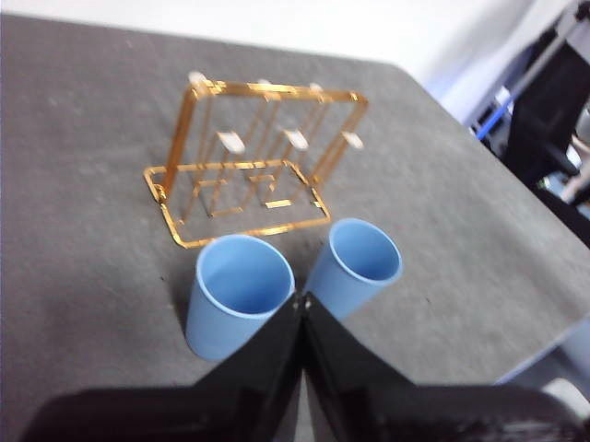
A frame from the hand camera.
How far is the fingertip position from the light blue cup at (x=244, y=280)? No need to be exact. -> Around 0.28 meters to the light blue cup at (x=244, y=280).
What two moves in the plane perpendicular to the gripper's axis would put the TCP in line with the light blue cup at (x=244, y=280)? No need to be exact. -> The in-plane displacement from the gripper axis to the light blue cup at (x=244, y=280) amounts to 0.05 meters to the left and 0.12 meters down.
